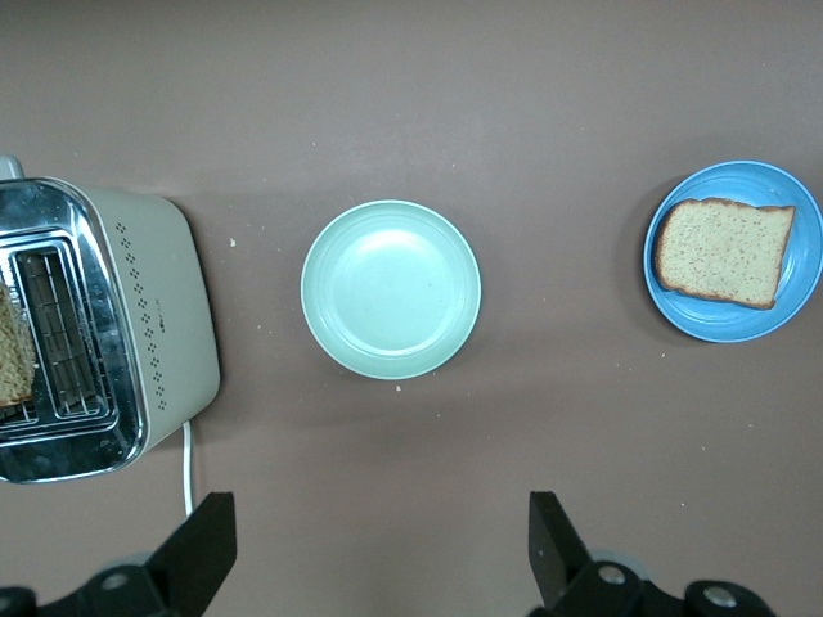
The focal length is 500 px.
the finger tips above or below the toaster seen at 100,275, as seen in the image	below
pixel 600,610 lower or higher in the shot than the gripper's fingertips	lower
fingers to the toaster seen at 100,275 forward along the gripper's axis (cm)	23
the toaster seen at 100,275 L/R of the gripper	left
